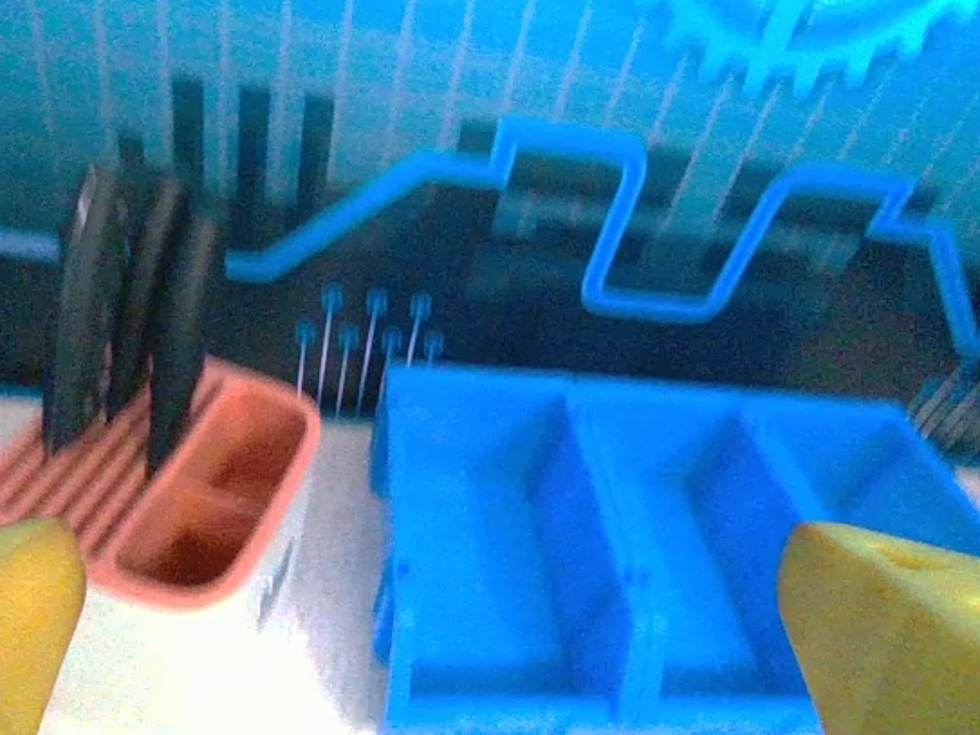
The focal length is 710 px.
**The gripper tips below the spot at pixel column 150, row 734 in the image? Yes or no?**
no

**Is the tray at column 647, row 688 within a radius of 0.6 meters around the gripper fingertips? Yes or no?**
yes

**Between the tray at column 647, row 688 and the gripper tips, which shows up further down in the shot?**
the tray at column 647, row 688

